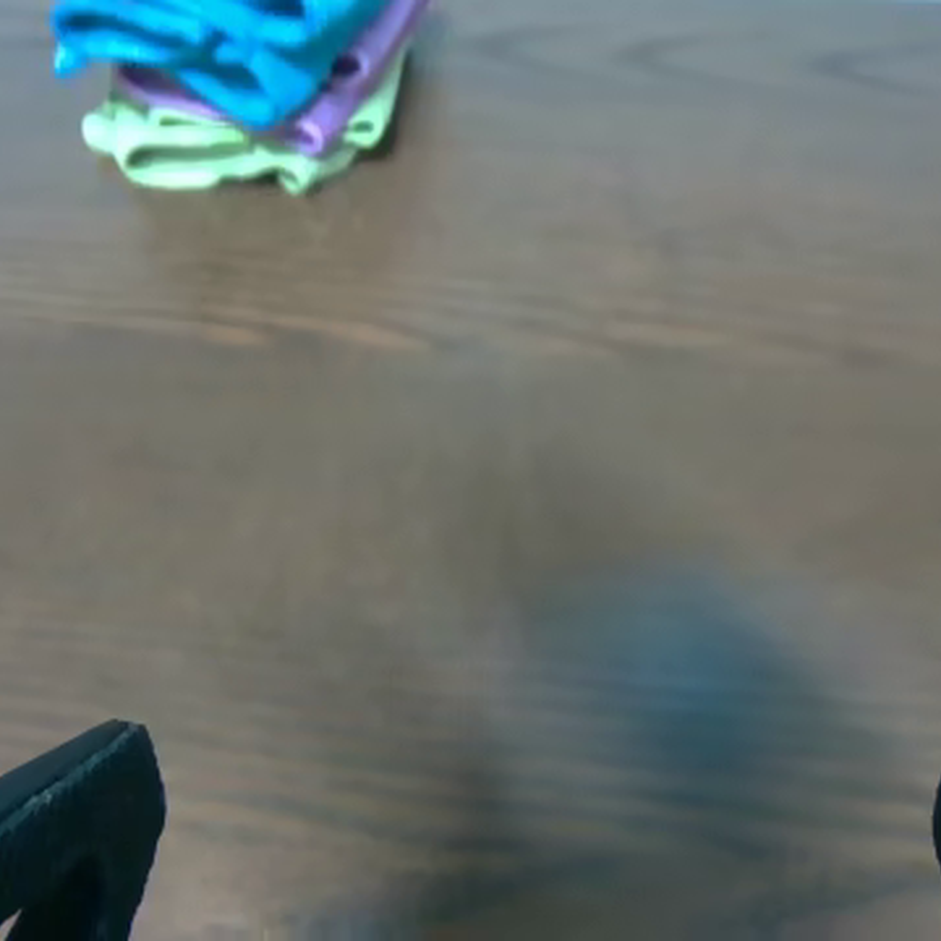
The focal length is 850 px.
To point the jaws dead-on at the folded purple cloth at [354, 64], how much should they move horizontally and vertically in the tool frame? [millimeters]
left by 82 millimeters / up by 70 millimeters
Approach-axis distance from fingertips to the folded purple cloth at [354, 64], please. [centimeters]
34.0 centimeters
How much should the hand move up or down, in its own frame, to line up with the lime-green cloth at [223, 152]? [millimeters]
up by 35 millimeters
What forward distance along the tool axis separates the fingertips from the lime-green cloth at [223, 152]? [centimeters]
32.4 centimeters
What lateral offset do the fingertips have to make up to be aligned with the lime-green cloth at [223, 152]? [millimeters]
left by 140 millimeters
